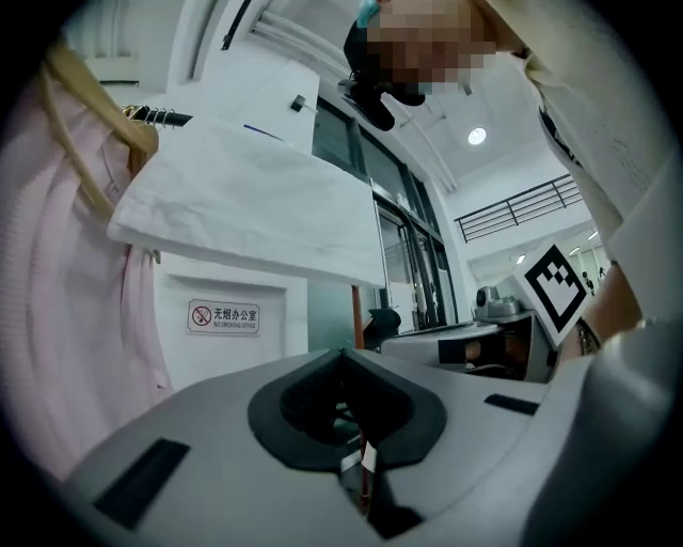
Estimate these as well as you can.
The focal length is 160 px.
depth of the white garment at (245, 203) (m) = 0.19
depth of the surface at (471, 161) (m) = 3.34
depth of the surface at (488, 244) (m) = 3.34
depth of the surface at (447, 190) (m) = 4.31
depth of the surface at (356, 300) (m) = 0.65
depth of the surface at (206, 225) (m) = 0.15
